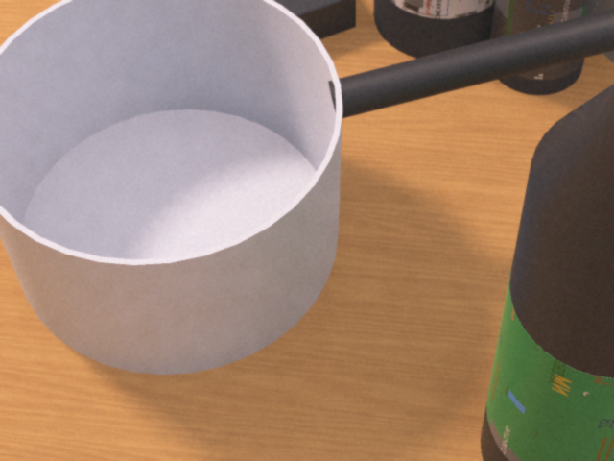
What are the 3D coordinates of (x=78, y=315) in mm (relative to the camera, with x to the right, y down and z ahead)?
(-122, 45, 698)

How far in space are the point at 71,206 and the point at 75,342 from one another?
10.2 centimetres

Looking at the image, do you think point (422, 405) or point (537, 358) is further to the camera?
point (422, 405)

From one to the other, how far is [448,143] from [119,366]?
25.1 cm

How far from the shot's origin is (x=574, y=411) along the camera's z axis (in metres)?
0.580

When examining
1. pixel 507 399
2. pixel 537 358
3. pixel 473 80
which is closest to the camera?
pixel 537 358

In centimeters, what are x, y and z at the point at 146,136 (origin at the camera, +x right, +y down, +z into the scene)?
(-10.2, -5.9, 82.7)

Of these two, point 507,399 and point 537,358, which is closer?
point 537,358

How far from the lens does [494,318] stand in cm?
74.9

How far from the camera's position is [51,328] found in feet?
2.445

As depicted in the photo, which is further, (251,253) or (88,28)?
(88,28)

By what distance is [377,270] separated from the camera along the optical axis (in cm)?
77.0

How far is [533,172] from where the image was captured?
0.513 m

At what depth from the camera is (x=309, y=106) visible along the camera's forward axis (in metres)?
0.770

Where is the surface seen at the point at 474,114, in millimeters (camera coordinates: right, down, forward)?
(107, -74, 836)

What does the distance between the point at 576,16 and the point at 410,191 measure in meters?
0.145

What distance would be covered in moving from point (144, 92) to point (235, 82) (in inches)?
2.35

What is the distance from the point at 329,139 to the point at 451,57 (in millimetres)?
93

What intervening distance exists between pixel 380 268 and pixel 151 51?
0.630 ft

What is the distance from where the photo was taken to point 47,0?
90.5cm

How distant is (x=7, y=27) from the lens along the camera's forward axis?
891mm

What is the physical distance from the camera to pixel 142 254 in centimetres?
77.6

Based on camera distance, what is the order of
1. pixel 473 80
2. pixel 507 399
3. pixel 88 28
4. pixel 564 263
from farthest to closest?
pixel 88 28 > pixel 473 80 > pixel 507 399 > pixel 564 263
